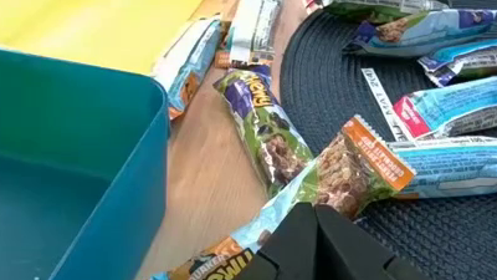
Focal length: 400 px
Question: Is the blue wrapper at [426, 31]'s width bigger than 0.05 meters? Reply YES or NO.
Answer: NO

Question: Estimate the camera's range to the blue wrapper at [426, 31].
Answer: 0.303 meters

